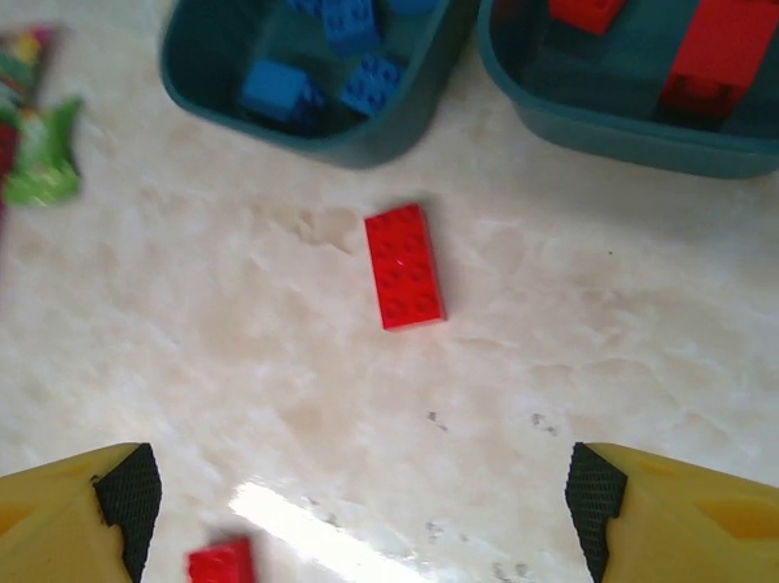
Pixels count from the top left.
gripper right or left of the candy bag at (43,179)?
Right.

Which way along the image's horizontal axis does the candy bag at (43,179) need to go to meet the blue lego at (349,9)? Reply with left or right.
Right.

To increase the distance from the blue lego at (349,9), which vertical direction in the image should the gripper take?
Down.

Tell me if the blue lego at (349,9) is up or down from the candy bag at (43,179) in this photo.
Up.

